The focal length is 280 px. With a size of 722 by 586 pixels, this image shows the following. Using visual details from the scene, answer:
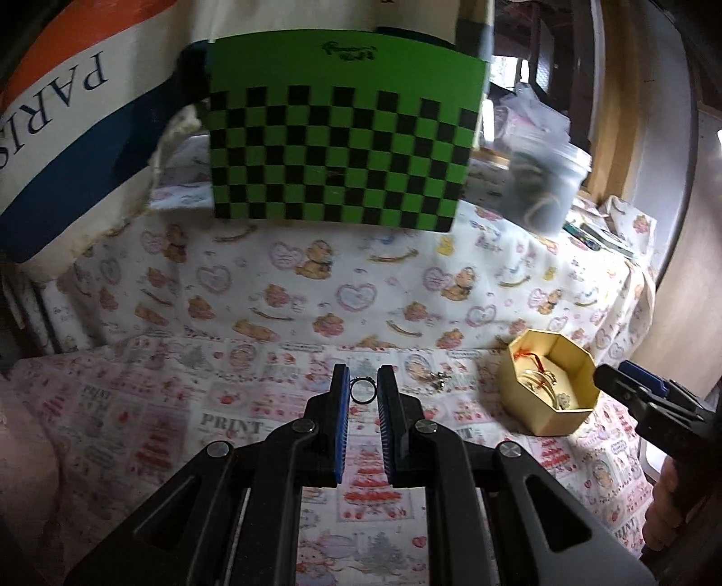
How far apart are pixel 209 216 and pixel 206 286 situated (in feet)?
0.23

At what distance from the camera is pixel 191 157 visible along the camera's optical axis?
0.822 ft

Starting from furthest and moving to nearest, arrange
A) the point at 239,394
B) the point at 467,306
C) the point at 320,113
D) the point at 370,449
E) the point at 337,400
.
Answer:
the point at 467,306 → the point at 239,394 → the point at 370,449 → the point at 320,113 → the point at 337,400

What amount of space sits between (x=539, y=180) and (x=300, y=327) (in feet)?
0.92

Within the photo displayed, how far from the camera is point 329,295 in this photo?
248 mm

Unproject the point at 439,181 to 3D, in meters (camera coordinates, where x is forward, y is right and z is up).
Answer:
(0.168, 0.054, 0.080)

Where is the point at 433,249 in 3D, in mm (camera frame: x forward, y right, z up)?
(223, 62, 43)

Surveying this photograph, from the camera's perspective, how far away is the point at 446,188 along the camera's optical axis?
17.2 cm

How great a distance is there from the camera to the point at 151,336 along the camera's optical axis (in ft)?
0.83

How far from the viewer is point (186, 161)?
251 mm

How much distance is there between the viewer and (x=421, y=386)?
0.25m

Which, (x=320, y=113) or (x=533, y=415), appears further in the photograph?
(x=533, y=415)

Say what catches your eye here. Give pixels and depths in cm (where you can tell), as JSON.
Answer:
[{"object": "small ring", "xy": [363, 390]}, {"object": "printed cloth", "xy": [136, 414], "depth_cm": 17.4}]

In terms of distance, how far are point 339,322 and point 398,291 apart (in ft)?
0.21

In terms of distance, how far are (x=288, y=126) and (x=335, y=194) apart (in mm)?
55

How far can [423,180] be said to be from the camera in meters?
0.17

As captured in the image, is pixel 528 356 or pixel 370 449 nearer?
pixel 370 449

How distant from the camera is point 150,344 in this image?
0.803 ft
